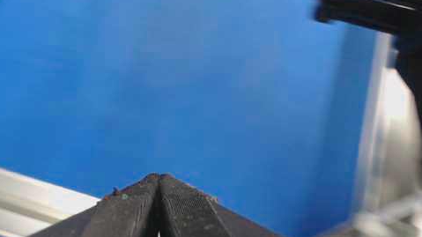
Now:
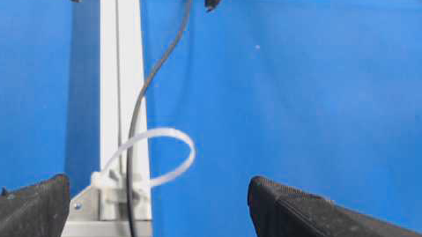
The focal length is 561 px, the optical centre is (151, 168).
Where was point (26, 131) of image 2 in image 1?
[265, 130]
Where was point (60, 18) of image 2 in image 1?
hidden
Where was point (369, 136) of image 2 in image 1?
out of view
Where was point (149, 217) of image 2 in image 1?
out of view
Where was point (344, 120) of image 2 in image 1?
out of view
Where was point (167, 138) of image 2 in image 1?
out of view
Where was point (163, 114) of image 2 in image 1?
out of view
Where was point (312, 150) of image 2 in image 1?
out of view
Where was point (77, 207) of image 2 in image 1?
out of view
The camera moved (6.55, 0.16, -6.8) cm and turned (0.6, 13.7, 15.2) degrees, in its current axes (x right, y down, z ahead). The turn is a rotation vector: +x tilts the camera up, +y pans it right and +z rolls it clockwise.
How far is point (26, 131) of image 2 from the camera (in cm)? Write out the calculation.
Same point in image 1: (265, 130)
Lens distortion: small
Without the rotation = (265, 130) rotated by (-0.6, -13.7, -15.2) degrees = (118, 126)
Disparity in x = 118 - 26 = 92 px
Pixels from centre = 118 - 151 = -33 px
Depth = (focal length * move right - pixels from centre * move ahead) / disparity = (561 * 6.55 - (-33) * (-6.8)) / 92 = (3674.55 - 224.4) / 92 = 3450.15 / 92 = 37.5 cm
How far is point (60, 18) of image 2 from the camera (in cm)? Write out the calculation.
Same point in image 1: hidden, so can't triangulate
Depth by eye: about 44.9 cm
